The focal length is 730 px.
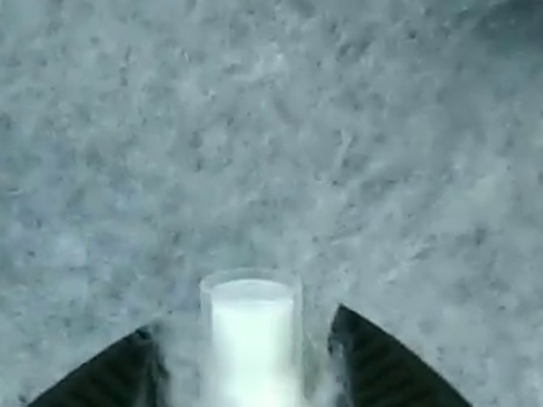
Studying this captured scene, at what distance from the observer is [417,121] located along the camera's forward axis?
128mm

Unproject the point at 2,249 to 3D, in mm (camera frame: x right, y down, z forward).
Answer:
(-49, 8, 131)

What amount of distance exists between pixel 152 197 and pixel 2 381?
4.7cm

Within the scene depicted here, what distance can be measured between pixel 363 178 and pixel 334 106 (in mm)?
14

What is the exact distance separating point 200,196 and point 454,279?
0.048m

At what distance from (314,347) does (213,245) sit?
0.088 ft

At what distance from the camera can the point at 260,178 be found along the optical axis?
0.130 m

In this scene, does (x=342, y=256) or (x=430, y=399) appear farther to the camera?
(x=342, y=256)

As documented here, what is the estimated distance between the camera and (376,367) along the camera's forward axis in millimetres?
113

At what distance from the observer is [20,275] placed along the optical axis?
0.434 ft

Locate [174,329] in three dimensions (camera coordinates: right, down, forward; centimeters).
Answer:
(-1.8, 2.4, 13.6)

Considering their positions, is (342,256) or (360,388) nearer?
(360,388)

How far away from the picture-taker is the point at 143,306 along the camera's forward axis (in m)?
0.134

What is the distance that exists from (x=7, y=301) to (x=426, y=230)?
0.078 m

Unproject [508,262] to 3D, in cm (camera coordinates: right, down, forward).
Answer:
(4.2, 1.1, 13.5)

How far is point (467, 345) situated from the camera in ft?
0.453

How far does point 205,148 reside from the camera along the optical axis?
0.420 feet

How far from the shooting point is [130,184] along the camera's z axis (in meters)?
0.129

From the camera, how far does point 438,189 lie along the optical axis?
13.1 cm

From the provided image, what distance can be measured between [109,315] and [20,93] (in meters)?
0.043
